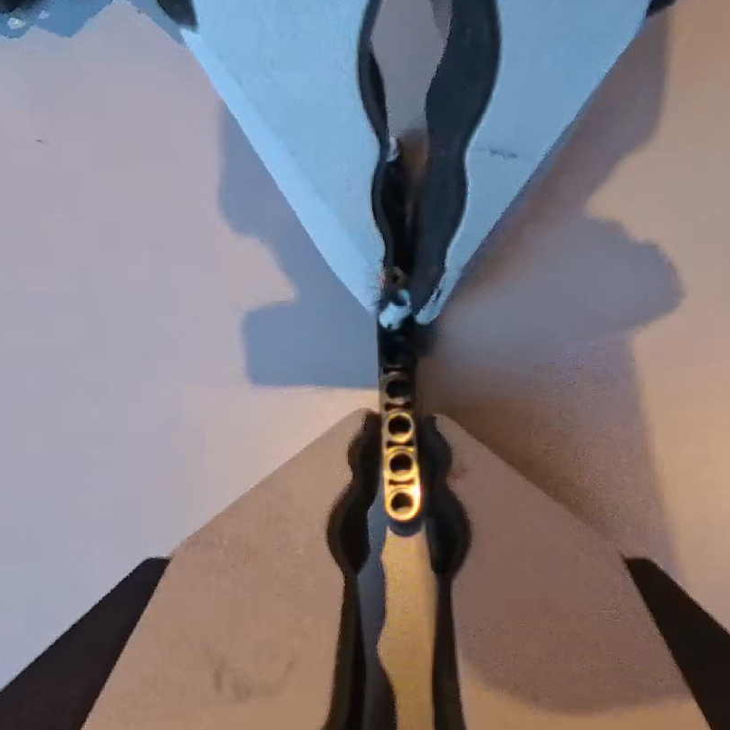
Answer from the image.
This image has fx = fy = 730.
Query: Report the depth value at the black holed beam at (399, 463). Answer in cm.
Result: 13.9 centimetres
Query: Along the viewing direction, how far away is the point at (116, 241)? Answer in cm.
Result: 18.0 centimetres
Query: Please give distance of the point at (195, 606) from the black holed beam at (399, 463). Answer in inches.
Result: 2.4 inches
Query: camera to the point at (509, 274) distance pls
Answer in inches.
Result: 6.6 inches
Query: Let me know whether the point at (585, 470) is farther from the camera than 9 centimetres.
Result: Yes
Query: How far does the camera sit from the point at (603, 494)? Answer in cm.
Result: 14.5 centimetres
